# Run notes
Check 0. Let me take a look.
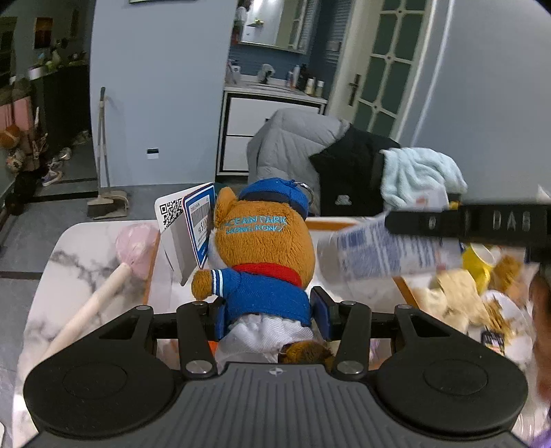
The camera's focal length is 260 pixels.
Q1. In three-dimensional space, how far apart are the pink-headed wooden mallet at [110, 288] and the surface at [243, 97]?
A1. 1.638 m or so.

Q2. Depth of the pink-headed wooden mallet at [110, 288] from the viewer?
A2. About 0.289 m.

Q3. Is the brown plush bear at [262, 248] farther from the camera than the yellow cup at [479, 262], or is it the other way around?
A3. The yellow cup is further away.

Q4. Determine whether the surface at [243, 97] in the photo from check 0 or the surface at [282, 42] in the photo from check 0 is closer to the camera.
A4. The surface at [243, 97] in the photo from check 0 is nearer the lens.

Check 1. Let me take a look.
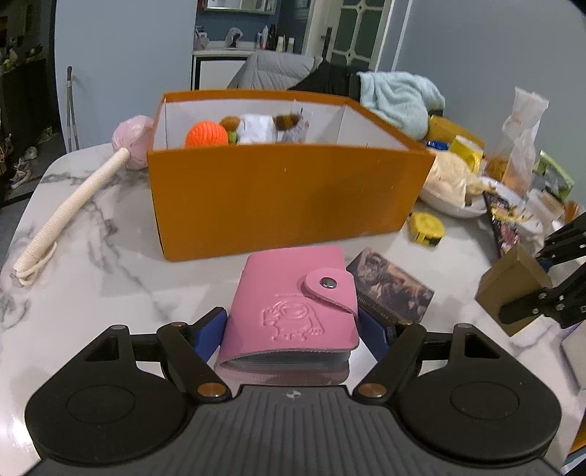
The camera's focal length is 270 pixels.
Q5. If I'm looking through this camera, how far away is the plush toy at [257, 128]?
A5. That's 0.247 m.

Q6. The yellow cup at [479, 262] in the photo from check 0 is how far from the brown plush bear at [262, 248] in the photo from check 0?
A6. Estimated: 0.531 m.

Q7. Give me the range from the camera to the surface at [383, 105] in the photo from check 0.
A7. I'd estimate 1.357 m.

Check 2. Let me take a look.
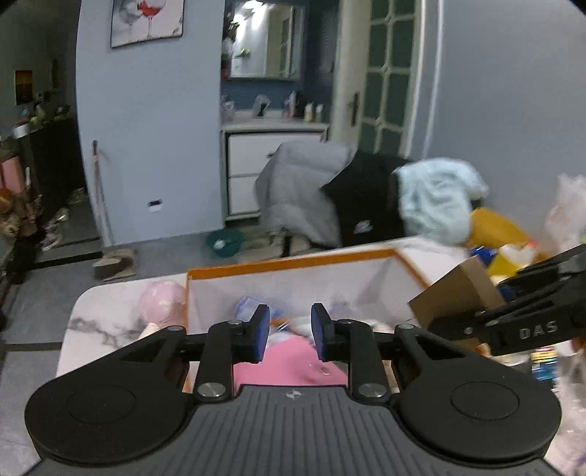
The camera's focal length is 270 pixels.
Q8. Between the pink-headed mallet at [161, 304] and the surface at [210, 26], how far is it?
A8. The distance is about 1.620 m.

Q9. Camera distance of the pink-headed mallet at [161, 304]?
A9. The depth is 0.322 m.

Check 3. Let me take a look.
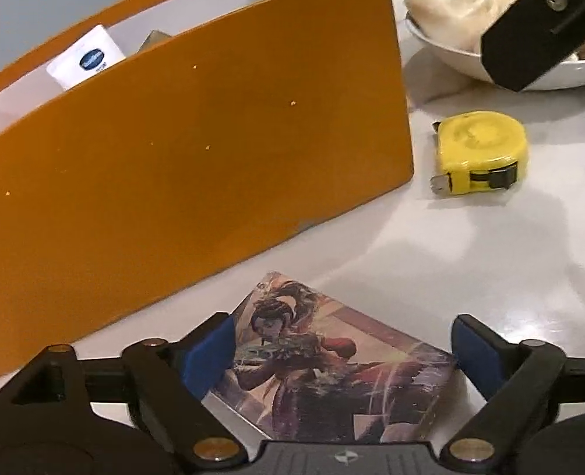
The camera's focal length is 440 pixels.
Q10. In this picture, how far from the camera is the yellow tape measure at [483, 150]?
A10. Roughly 0.201 m.

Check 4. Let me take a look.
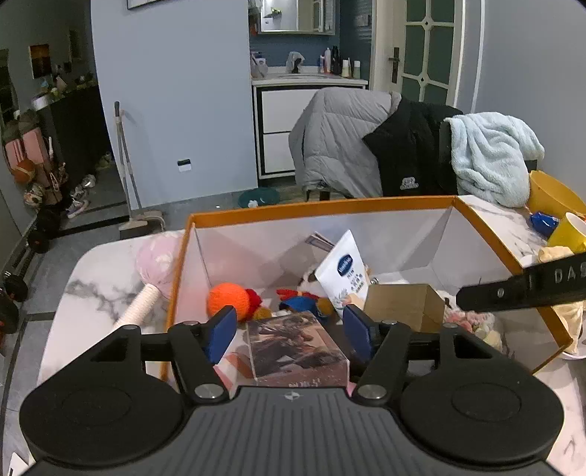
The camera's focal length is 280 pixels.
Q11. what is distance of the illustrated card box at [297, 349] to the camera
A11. The camera is 0.171 m from the illustrated card box at [297, 349].

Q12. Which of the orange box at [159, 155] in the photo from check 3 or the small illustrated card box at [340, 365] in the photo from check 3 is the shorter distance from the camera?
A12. That would be the small illustrated card box.

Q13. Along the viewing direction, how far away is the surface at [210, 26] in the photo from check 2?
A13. Estimated at 1.159 m.

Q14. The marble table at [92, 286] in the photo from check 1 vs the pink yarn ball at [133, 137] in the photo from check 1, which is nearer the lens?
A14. It's the marble table.

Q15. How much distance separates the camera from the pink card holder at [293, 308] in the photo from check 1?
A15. It's about 0.130 m away.

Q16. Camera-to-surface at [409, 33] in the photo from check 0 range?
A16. It's about 0.988 m away.

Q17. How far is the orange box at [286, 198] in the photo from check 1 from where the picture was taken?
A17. It's about 0.242 m away.

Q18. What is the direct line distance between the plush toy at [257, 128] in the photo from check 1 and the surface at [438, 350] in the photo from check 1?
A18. My estimate is 0.238 m.

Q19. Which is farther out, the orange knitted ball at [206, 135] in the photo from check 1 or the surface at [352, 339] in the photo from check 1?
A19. The orange knitted ball at [206, 135] in the photo from check 1, it's more distant.

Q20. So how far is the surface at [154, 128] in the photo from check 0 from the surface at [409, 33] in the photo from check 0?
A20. I'd say 1.710 m.

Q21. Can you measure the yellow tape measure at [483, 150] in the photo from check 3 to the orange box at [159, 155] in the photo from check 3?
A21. Around 0.154 m, point to point.

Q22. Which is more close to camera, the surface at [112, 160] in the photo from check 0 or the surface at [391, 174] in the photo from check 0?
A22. The surface at [391, 174] in the photo from check 0, it seems.

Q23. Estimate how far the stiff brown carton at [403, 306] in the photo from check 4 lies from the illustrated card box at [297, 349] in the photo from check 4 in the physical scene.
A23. About 0.096 m.

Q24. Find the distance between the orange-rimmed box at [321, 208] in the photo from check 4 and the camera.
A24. 0.267 m.

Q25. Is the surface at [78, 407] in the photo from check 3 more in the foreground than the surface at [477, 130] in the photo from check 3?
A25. yes

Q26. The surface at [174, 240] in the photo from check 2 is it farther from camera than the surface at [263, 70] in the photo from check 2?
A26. no

